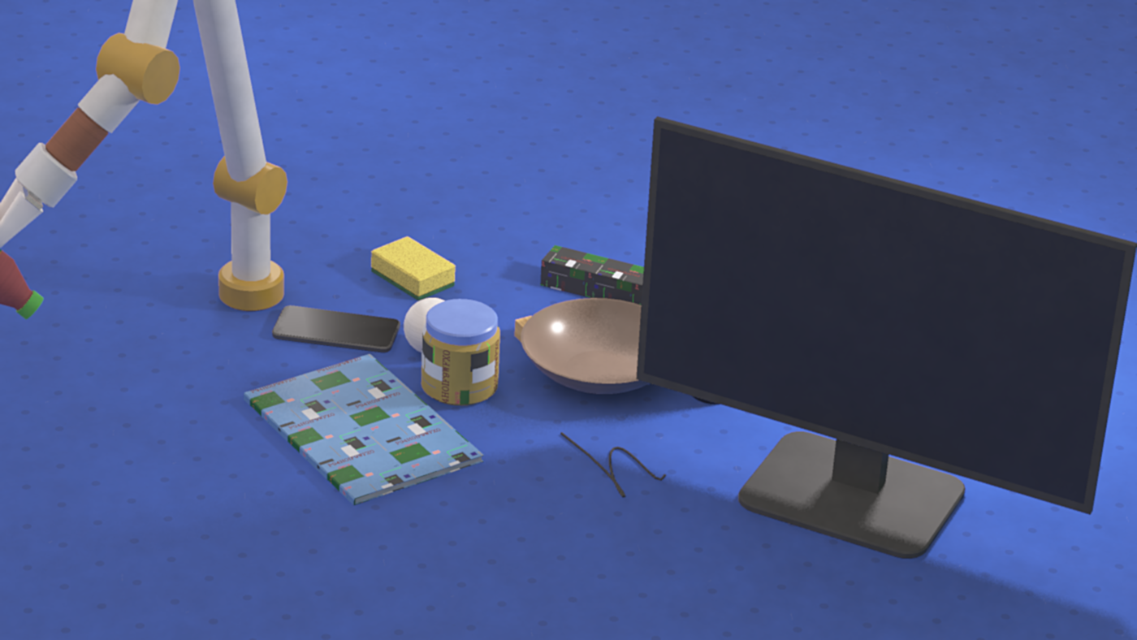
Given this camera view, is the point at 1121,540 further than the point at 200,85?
No

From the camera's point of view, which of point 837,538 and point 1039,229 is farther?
point 837,538

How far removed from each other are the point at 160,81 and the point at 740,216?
63.2 cm

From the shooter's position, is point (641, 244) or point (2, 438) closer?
point (2, 438)

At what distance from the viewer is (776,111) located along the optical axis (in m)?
4.10

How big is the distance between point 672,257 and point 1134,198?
92.8 centimetres

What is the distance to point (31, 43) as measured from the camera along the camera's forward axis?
4.18 m

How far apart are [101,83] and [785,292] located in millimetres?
763

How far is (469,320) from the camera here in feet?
11.18

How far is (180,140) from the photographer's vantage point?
12.958 feet

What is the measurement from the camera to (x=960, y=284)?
3114 millimetres

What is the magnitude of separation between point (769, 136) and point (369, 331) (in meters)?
0.76

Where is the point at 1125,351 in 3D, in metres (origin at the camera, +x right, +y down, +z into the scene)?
(0.672, 0.038, 3.602)

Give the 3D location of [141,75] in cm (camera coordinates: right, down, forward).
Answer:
(-44.5, -25.5, 310.9)

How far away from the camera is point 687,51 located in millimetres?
4250

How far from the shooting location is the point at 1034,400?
3.14 meters

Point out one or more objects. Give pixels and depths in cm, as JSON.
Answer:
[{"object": "monitor", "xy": [879, 335], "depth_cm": 318.8}, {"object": "jar", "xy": [460, 352], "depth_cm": 338.6}]

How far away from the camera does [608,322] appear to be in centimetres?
356.0
